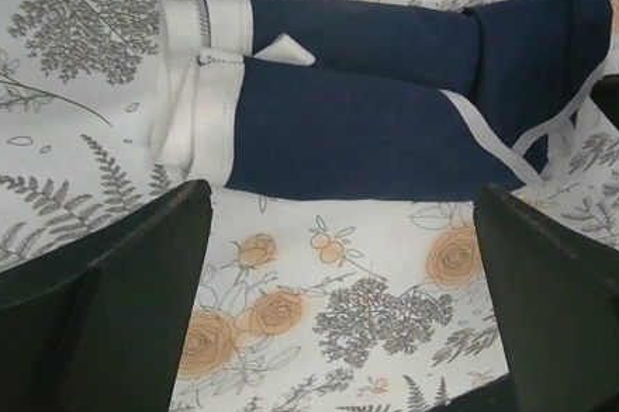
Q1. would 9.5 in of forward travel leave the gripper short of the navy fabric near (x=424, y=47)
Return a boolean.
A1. False

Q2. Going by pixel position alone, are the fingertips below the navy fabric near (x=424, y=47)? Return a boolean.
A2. True.

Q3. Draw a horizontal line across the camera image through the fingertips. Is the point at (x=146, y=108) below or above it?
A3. Above.

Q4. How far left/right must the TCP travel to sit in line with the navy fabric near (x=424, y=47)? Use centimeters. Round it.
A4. 3 cm right.

